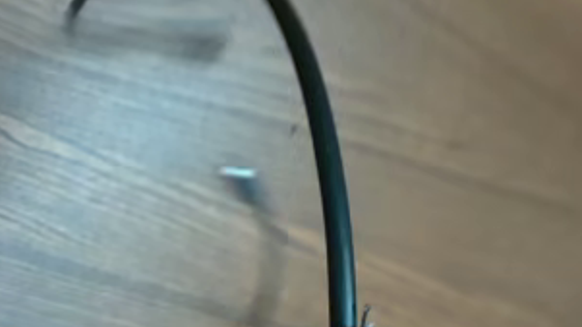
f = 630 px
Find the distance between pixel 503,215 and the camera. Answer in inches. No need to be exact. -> 23in
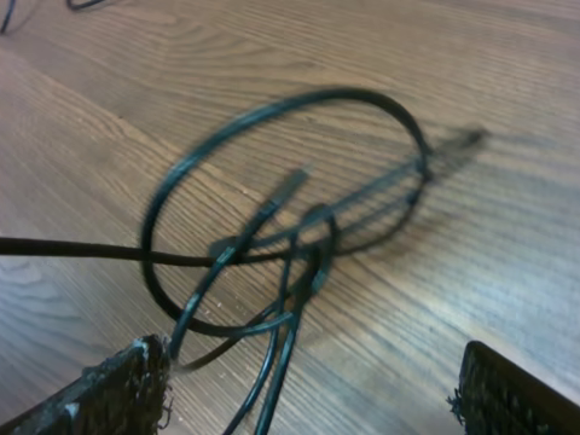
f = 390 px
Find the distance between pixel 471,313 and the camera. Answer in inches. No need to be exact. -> 9in
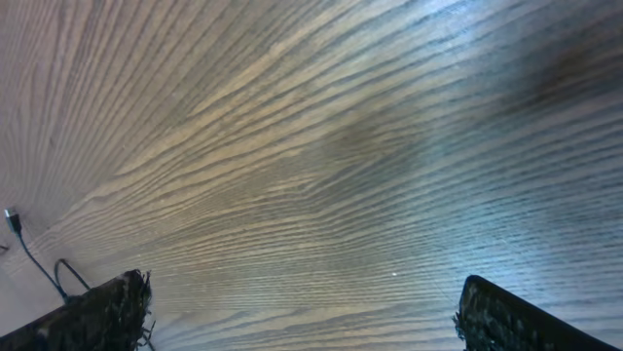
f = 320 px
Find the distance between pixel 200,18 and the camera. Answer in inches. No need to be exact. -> 7in
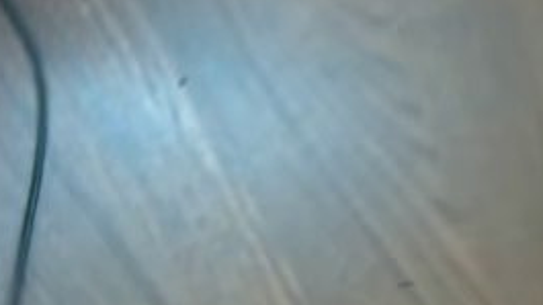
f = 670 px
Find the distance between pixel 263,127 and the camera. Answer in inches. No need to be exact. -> 16in
